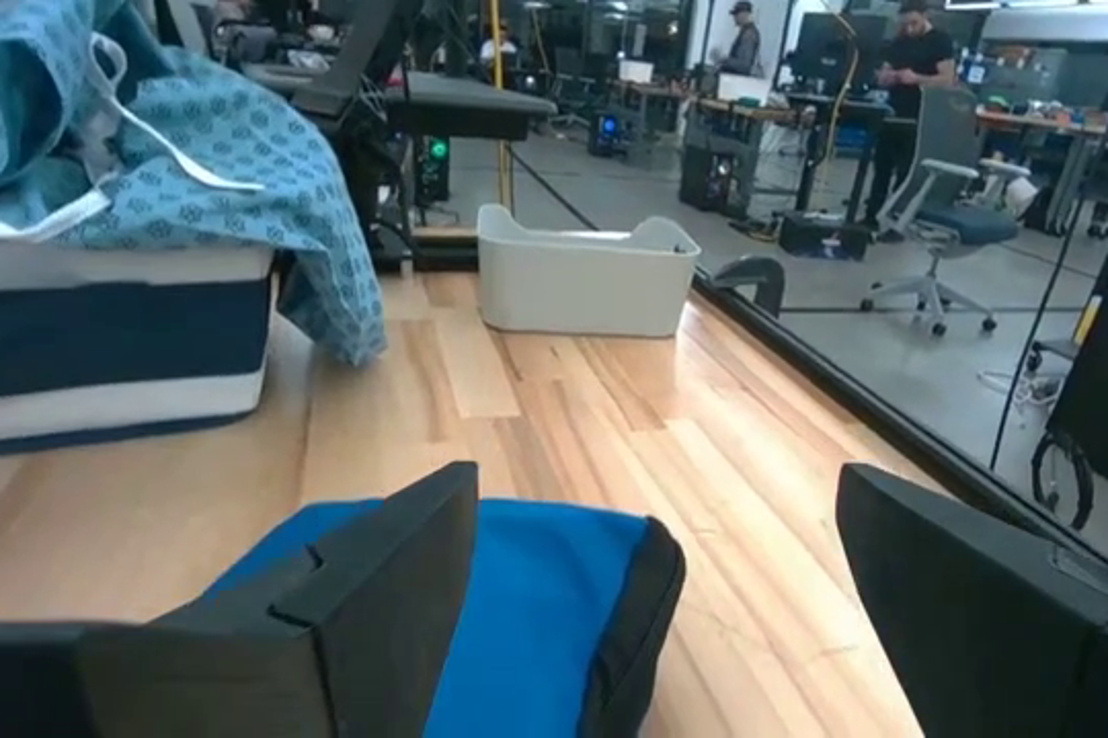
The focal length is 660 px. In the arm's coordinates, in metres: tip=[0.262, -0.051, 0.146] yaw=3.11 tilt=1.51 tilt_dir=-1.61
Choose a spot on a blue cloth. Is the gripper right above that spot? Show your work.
Blue cloth: at (27, 99)
Going straight down, the gripper lands: below the picture
Offset right in the picture ≈ -0.267 m
Offset up in the picture ≈ 0.216 m
Picture right, in the arm's axes = (cos(yaw), sin(yaw)) = (cos(3.11), sin(3.11)) = (-1.000, 0.032)
Picture up, in the arm's axes = (-sin(yaw), cos(yaw)) = (-0.032, -1.000)
Move = offset right · picture right + offset up · picture up = -0.267 · (-1.000, 0.032) + 0.216 · (-0.032, -1.000) = (0.260, -0.225) m
Goal = tip + move = (0.262, -0.051) + (0.260, -0.225) = (0.522, -0.276) m
Distance to move = √(0.260² + (-0.225)²) = 0.344 m
Lined up (within 0.02 m)? 0.344 ≥ 0.02, so no
